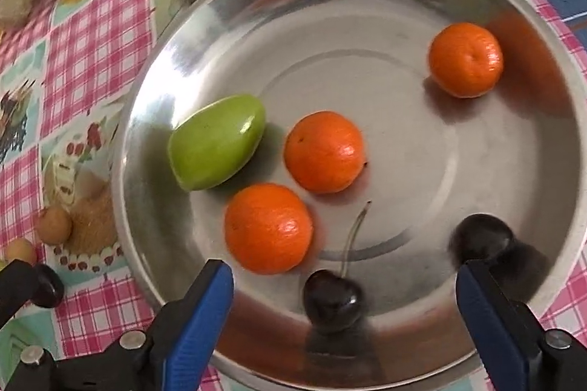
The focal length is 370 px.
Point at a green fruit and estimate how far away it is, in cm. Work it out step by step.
Location: (217, 139)
Edges: (201, 108), (235, 173)
Size in pixels = sqrt((235 - 201)^2 + (173 - 108)^2) = 73 px
Real size ≈ 3.4 cm
Distance from the camera = focal length * real size / size in pixels = 370 * 3.4 / 73 = 17.2 cm
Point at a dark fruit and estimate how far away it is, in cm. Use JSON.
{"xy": [331, 297], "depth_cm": 14.8}
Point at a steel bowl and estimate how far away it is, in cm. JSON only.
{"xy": [335, 25], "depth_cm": 20.5}
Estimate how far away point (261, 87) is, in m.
0.202
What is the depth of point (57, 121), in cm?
22.4
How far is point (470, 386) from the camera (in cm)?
14.2
